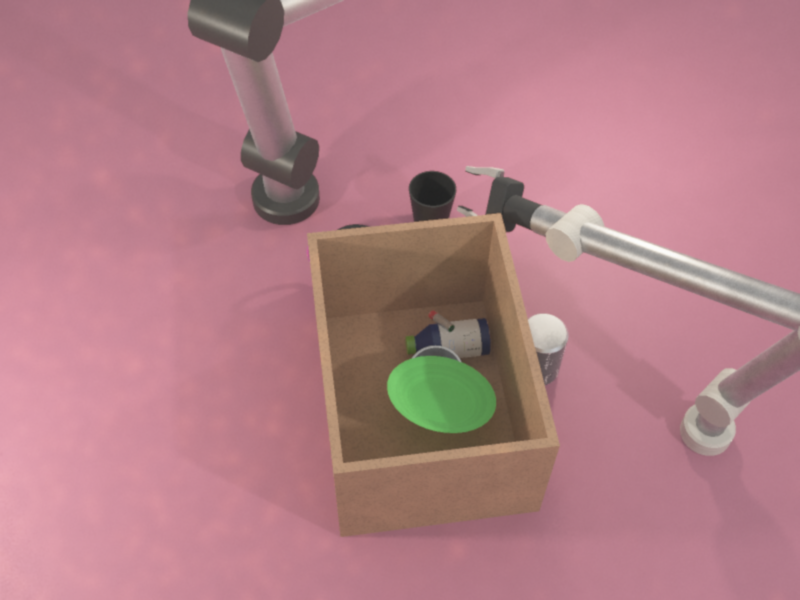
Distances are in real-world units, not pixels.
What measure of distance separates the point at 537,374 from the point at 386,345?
0.353 metres

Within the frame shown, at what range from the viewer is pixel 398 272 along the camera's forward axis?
1.614 meters

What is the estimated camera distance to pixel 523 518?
149.6 centimetres

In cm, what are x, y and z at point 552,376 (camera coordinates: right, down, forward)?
(24.5, 12.3, 160.7)

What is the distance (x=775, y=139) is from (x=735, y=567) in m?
0.886

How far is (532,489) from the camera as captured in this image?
1430 millimetres

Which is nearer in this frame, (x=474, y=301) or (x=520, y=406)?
(x=520, y=406)

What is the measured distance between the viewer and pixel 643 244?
4.608 ft

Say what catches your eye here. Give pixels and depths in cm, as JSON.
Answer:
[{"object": "bottle", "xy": [457, 340], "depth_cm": 160.5}]

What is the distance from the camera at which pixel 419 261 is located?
5.240 feet

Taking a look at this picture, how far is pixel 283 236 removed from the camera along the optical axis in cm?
179.6

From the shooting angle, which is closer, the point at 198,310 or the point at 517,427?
the point at 517,427

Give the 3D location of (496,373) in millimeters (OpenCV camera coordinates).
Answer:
(158, 120, 1635)

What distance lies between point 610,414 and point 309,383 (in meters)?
0.486

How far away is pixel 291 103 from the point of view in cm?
198.6

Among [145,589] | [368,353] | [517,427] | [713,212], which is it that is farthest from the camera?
[713,212]

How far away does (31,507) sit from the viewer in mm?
1499

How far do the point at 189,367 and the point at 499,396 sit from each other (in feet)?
1.665
